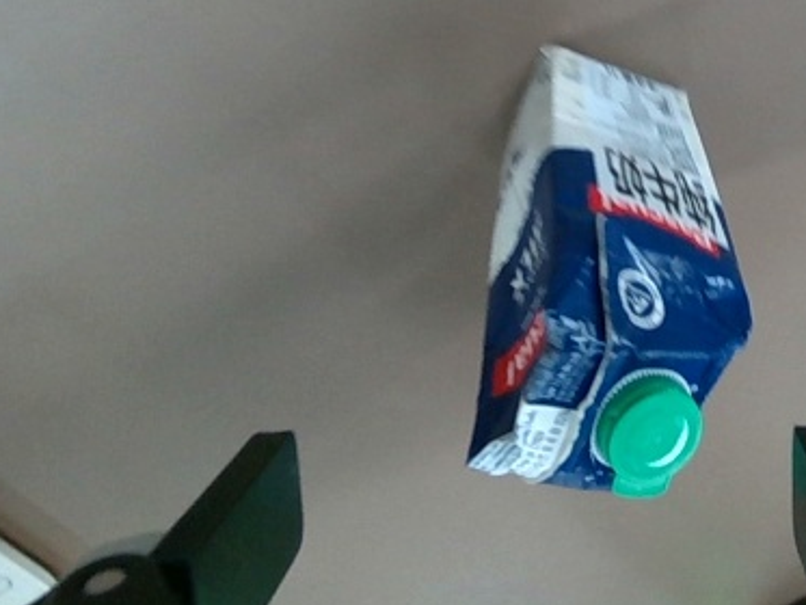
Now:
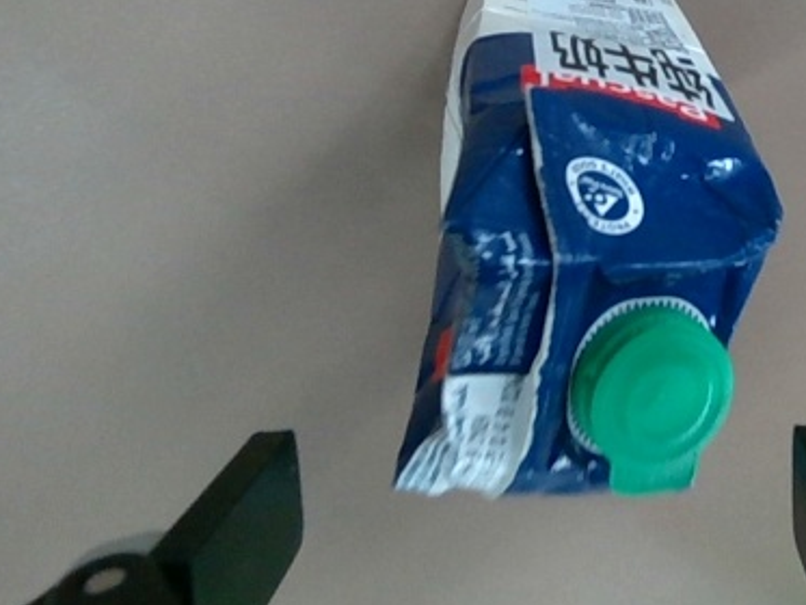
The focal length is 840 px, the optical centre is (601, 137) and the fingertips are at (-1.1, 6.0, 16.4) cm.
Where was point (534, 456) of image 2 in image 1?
[568, 462]
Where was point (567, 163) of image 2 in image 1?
[619, 273]
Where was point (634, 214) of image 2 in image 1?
[657, 315]
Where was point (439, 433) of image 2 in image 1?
[508, 436]
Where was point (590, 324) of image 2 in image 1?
[617, 382]
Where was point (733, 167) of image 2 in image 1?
[724, 286]
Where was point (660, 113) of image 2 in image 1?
[681, 240]
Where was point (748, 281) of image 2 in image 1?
[721, 367]
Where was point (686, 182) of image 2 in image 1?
[692, 295]
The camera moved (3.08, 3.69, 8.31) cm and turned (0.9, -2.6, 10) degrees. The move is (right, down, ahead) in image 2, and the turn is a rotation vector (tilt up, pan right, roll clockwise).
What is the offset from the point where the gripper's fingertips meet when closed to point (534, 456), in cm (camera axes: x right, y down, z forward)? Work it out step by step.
In image 1: (568, 462)
Lens distortion: small
Without the rotation = (568, 462) rotated by (-0.9, 2.6, -10) degrees = (664, 475)
Shift in x = 664 - 534 = 130 px
Pixels from centre = 664 - 601 = 63 px
Depth = (focal length · move right - pixels from centre · move ahead) / shift = (840 · 3.08 - 63 · 8.31) / 130 = (2587.2 - 523.53) / 130 = 2063.67 / 130 = 15.9 cm
Right of the camera = (x - centre x) · depth / focal length = (534 - 601) · 15.9 / 840 = -1.3 cm
Down from the camera = (y - centre y) · depth / focal length = (456 - 137) · 15.9 / 840 = 6.0 cm
From the fingertips = (right, down, depth) - fingertips = (-1.3, 6.0, 15.9) - (-1.1, 6.0, 16.4) = (-0.2, 0.0, -0.5) cm
Between the fingers? yes
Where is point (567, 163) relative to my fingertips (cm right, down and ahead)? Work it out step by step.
In image 1: (619, 273)
Lens distortion: small
Without the rotation = (619, 273) rotated by (-0.9, 2.6, -10) degrees = (682, 278)
Shift in x = 682 - 567 = 115 px
Pixels from centre = 682 - 601 = 81 px
Depth = (focal length · move right - pixels from centre · move ahead) / shift = (840 · 3.08 - 81 · 8.31) / 115 = (2587.2 - 673.11) / 115 = 1914.09 / 115 = 16.6 cm
Right of the camera = (x - centre x) · depth / focal length = (567 - 601) · 16.6 / 840 = -0.7 cm
Down from the camera = (y - centre y) · depth / focal length = (163 - 137) · 16.6 / 840 = 0.5 cm
From the fingertips = (right, down, depth) - fingertips = (-0.7, 0.5, 16.6) - (-1.1, 6.0, 16.4) = (0.4, -5.5, 0.2) cm
Between the fingers? no
